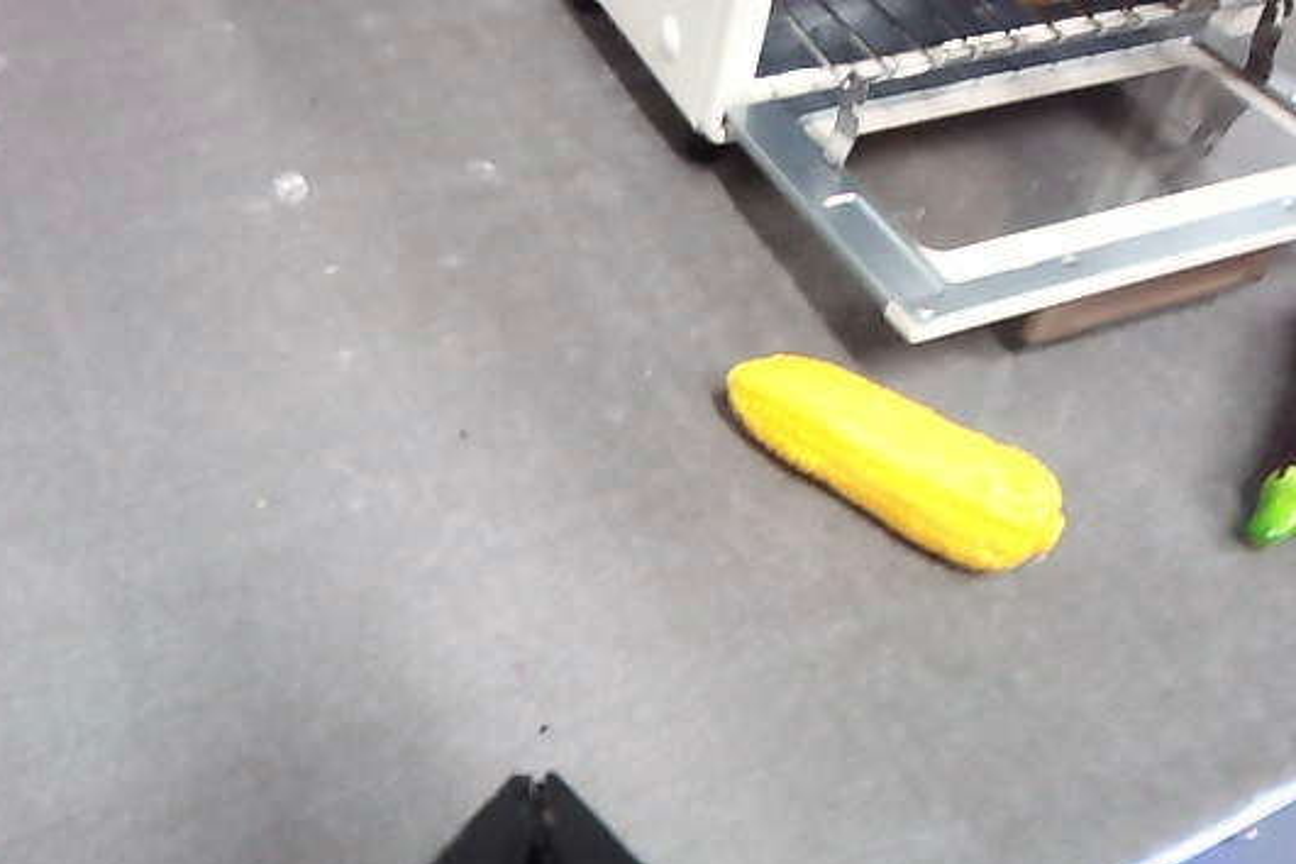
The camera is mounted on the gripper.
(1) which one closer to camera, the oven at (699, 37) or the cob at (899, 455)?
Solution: The cob.
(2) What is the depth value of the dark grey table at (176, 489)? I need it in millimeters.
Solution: 425mm.
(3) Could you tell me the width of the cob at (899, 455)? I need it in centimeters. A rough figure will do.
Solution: 4cm.
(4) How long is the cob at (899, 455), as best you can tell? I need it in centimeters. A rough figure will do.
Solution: 13cm.
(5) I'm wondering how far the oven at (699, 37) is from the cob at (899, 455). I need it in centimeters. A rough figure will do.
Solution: 23cm.
